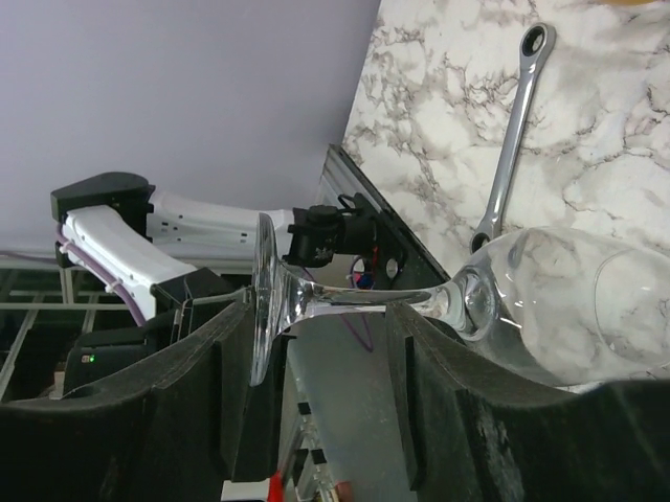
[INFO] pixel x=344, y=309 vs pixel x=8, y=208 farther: pixel x=8, y=208
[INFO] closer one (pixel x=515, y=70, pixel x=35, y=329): pixel x=515, y=70
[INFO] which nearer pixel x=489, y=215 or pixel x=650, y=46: pixel x=650, y=46
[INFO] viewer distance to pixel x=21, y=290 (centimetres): 248
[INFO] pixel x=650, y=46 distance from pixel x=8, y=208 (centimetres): 94
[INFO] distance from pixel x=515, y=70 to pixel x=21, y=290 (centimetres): 298
